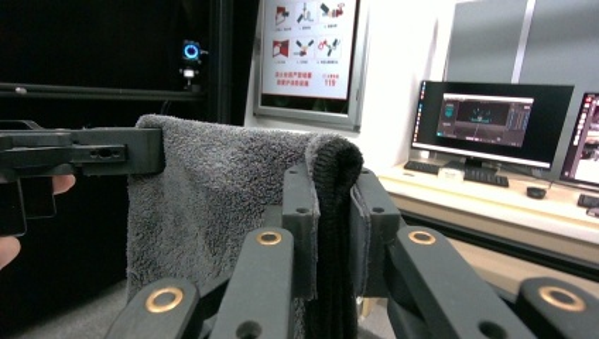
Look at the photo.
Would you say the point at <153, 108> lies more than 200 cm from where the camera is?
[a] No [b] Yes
[a]

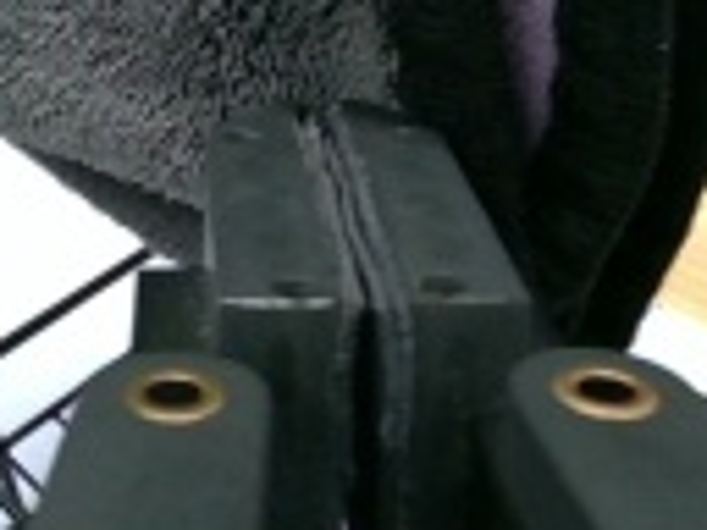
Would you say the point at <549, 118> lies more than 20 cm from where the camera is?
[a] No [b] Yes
[a]

